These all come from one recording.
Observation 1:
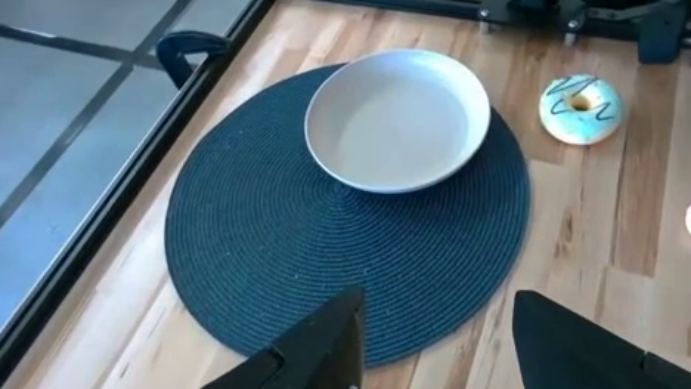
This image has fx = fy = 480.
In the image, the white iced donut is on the right.
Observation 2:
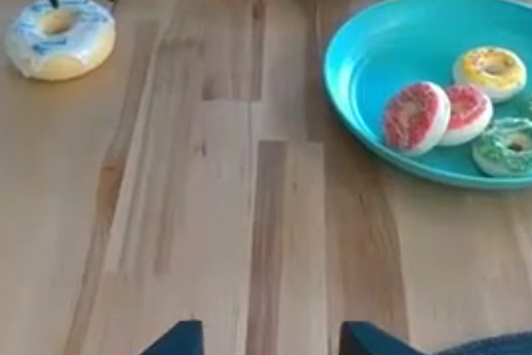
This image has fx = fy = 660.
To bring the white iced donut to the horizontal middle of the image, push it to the right.
